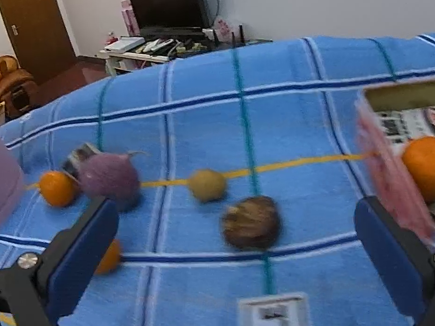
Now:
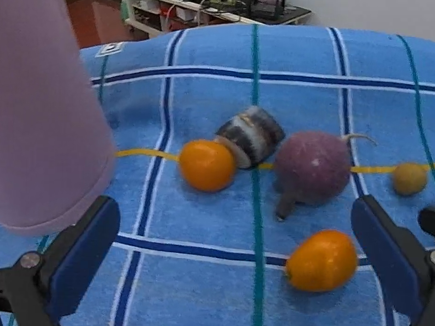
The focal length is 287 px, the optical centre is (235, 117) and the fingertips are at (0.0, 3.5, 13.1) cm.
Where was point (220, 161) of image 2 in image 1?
[60, 184]
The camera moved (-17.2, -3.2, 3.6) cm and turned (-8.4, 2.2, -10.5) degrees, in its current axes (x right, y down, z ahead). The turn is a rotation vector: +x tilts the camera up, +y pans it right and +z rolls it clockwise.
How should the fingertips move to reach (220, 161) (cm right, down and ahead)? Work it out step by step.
In image 1: (60, 184)
Lens distortion: too large to triangulate
Depth ~ 19.0 cm
Right of the camera = (x - centre x) * depth / focal length = (220 - 235) * 19.0 / 287 = -1.0 cm
Down from the camera = (y - centre y) * depth / focal length = (161 - 117) * 19.0 / 287 = 2.9 cm
From the fingertips = (right, down, depth) - fingertips = (-1.0, 2.9, 19.0) - (0.0, 3.5, 13.1) = (-1.0, -0.6, 5.9) cm
Between the fingers? no
